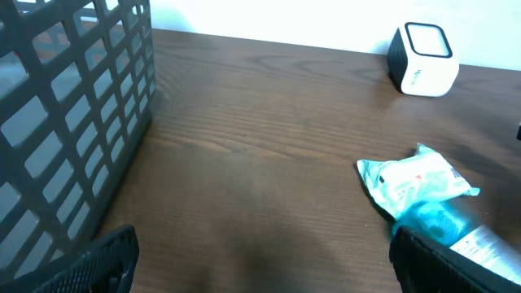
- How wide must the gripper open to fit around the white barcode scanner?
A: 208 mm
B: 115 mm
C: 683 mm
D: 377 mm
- B
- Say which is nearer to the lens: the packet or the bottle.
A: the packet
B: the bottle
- B
